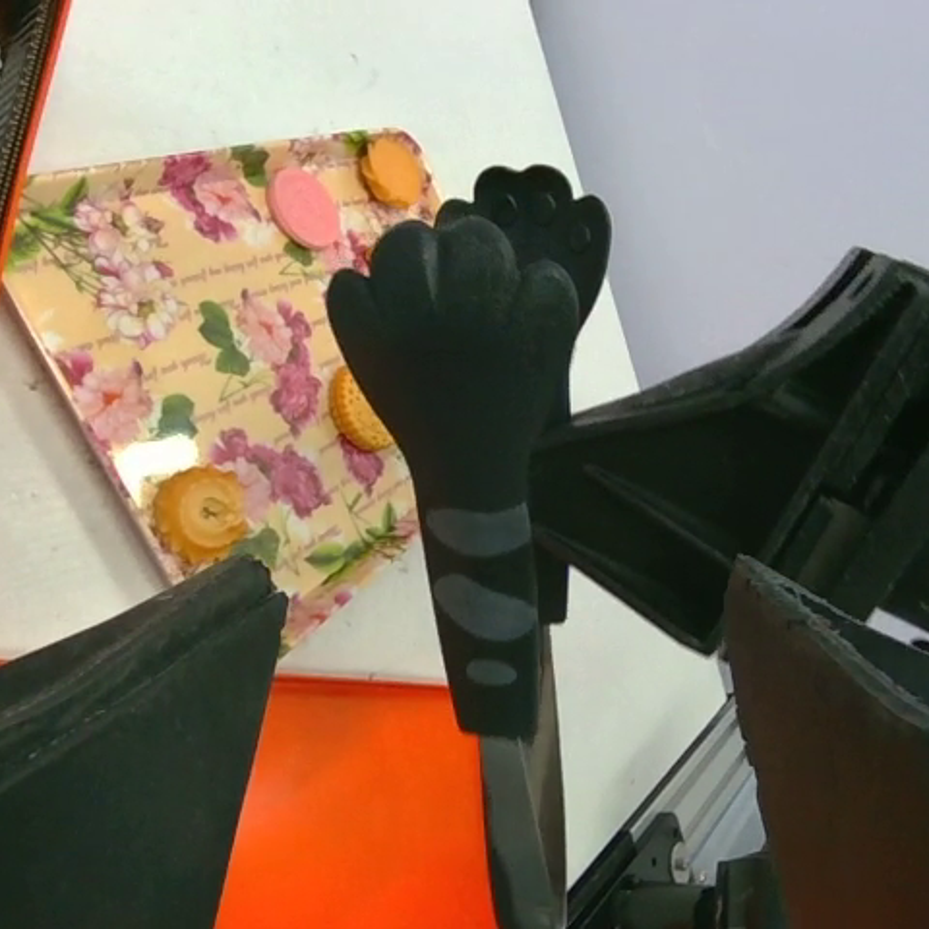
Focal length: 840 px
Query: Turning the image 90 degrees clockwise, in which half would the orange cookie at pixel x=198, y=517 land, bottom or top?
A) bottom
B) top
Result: B)
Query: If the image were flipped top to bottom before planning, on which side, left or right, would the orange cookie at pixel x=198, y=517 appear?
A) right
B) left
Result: B)
